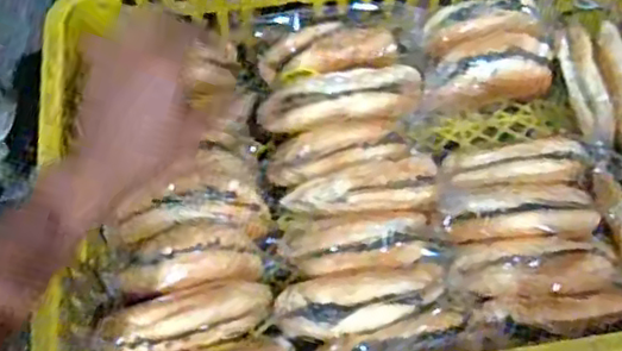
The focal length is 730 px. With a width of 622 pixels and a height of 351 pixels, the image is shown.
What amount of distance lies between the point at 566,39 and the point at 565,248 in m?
0.239

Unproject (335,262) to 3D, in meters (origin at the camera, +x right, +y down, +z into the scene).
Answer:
(0.023, 0.075, 0.629)

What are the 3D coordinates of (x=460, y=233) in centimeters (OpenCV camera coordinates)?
(13.4, 5.2, 64.3)

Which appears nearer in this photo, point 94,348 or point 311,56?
point 94,348

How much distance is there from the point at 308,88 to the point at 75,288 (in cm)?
28.0

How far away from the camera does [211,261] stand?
1.992 ft

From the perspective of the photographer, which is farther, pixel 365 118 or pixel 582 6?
pixel 582 6

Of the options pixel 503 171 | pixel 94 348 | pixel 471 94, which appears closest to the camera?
pixel 94 348

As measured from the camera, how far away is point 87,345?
23.99 inches

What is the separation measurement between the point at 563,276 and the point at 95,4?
1.602ft

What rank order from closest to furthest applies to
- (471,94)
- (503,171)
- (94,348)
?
1. (94,348)
2. (503,171)
3. (471,94)

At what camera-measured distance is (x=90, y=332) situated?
616 millimetres

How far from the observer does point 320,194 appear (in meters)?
0.655

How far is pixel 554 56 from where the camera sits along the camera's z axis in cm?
74.7

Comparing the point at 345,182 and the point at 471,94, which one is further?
the point at 471,94

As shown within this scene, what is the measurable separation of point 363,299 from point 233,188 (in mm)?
154

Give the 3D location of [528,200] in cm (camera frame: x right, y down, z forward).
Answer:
(19.6, 2.2, 64.6)

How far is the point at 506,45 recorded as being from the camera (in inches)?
28.56

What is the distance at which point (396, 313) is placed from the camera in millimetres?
593

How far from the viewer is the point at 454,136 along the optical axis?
2.541 feet

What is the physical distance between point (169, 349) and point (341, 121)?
0.263m

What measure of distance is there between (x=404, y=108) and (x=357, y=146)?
0.074 m

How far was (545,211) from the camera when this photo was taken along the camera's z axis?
638mm
